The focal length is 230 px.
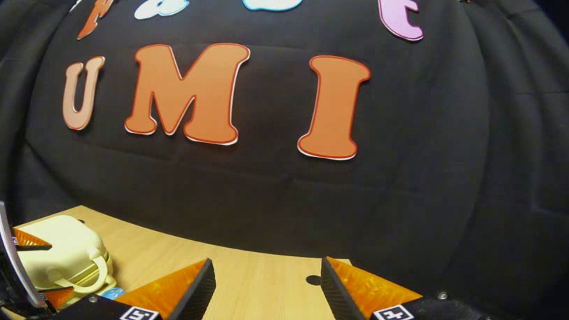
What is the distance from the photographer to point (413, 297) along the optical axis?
7.7cm

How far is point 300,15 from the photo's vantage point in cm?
49.5

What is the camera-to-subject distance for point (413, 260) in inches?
24.65

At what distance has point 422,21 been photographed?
0.466 m

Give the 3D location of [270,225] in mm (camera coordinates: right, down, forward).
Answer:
(-38, 217, 630)

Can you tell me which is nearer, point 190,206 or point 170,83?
point 170,83

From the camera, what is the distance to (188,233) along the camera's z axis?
65.5cm

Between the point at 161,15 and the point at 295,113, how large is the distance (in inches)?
23.08

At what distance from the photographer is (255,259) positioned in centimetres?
62.9

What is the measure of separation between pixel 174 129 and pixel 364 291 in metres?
0.597

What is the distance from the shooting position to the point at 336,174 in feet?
1.897

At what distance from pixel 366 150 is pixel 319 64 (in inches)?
10.81

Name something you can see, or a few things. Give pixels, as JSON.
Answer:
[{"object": "suitcase", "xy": [73, 250]}]

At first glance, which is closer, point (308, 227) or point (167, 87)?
point (167, 87)

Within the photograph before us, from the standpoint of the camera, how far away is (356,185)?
58.6 centimetres

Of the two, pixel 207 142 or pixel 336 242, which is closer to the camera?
pixel 207 142

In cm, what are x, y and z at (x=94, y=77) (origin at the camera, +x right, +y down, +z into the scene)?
(-65.6, -33.8, 52.3)

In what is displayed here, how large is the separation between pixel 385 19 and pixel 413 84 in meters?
0.231
